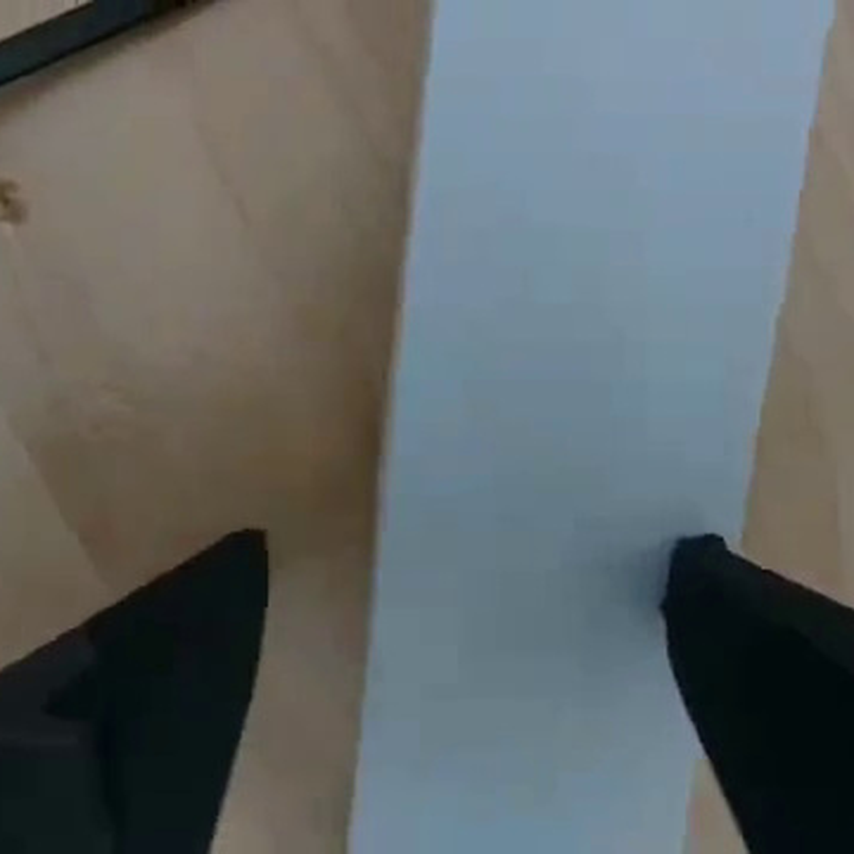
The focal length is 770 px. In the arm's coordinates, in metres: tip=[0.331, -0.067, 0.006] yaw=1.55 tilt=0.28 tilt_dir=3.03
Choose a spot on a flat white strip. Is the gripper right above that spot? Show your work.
Flat white strip: at (596, 357)
Going straight down, the gripper lands at: (470, 559)
Gap right in the picture ≈ 0.013 m
Gap up in the picture ≈ 0.028 m
Picture right, in the arm's axes = (cos(yaw), sin(yaw)) = (cos(1.55), sin(1.55)) = (0.021, 1.000)
Picture up, in the arm's axes = (-sin(yaw), cos(yaw)) = (-1.000, 0.021)
Move = gap right × picture right + gap up × picture up = 0.013 × (0.021, 1.000) + 0.028 × (-1.000, 0.021) = (-0.028, 0.014) m
New position = tip + move = (0.331, -0.067) + (-0.028, 0.014) = (0.303, -0.053) m
Length of the move = √((-0.028)² + 0.014²) = 0.031 m
Lined up (within 0.02 m)? 0.031 ≥ 0.02, so no
